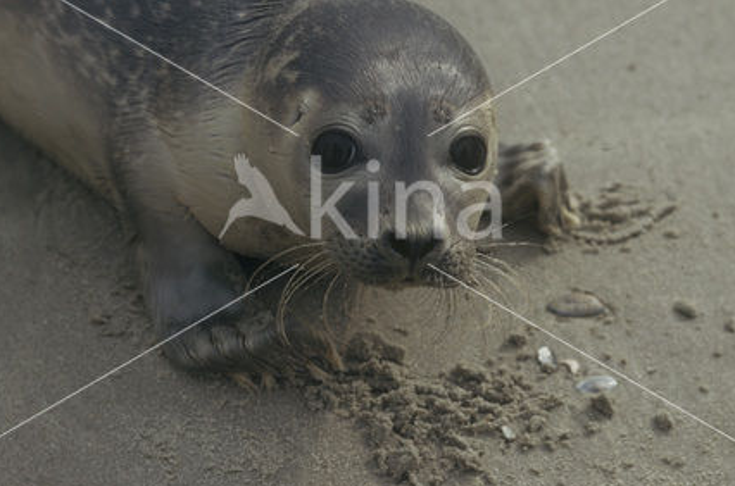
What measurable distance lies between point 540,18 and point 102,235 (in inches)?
76.7

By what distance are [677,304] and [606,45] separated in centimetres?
134

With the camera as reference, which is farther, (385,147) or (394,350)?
(394,350)

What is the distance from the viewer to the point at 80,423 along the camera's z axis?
115 inches

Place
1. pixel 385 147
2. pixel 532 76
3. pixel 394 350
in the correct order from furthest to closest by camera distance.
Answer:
pixel 532 76 > pixel 394 350 > pixel 385 147

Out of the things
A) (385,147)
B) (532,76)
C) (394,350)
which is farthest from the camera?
(532,76)

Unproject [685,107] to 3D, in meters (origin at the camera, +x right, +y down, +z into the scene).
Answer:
(1.16, -0.49, 4.04)

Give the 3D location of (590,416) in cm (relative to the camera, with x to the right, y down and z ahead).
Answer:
(60, 46, 299)

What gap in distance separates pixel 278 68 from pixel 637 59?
1.90 metres

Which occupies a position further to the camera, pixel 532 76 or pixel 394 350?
pixel 532 76

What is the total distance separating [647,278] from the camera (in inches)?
134

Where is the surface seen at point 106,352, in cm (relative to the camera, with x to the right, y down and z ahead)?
(-73, 30, 310)

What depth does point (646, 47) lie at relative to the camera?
4.27 meters

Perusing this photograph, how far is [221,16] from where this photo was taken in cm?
308

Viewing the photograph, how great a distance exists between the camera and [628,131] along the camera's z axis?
155 inches

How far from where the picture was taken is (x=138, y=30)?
314 centimetres

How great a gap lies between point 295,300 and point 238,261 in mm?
210

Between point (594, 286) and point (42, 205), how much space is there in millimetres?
1752

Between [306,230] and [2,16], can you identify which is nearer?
[306,230]

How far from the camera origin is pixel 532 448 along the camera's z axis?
2.89 m

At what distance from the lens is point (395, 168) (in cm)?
257

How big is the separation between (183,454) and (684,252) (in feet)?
5.52

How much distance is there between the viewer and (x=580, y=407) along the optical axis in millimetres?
3010
